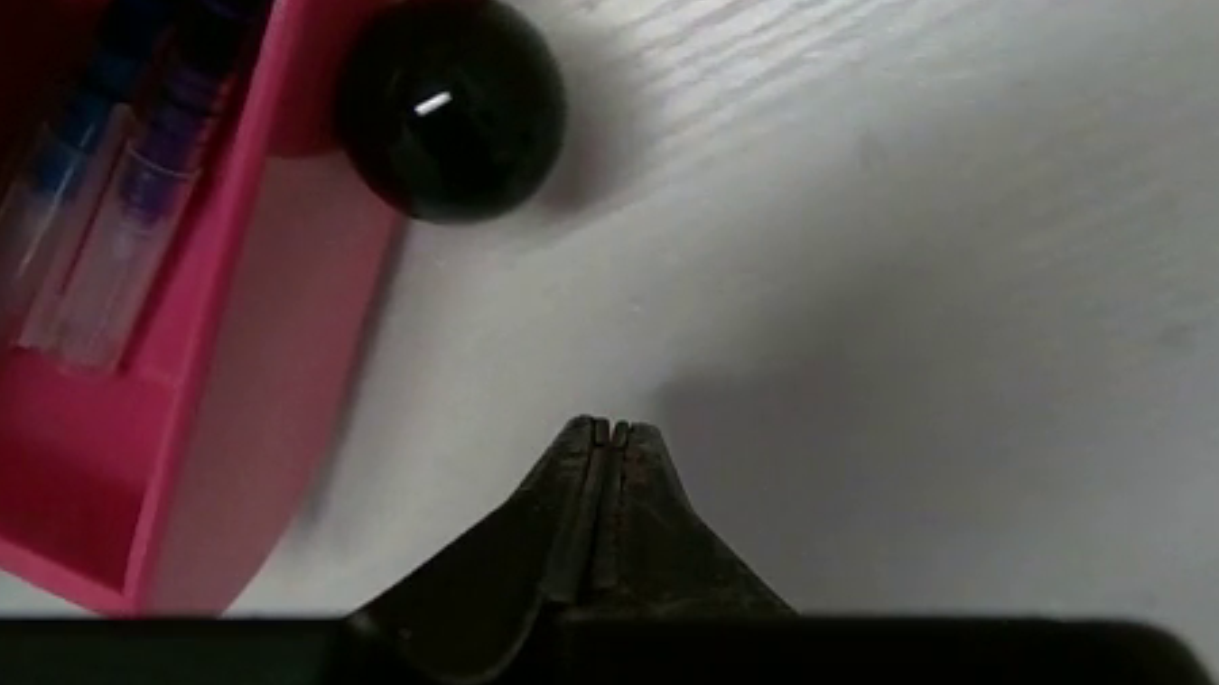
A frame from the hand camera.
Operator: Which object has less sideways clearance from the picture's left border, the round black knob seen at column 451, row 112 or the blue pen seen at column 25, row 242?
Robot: the blue pen
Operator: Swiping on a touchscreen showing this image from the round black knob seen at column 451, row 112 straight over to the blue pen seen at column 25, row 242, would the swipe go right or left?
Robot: left
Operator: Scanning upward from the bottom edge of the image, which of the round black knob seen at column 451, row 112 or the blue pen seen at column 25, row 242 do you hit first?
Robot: the blue pen
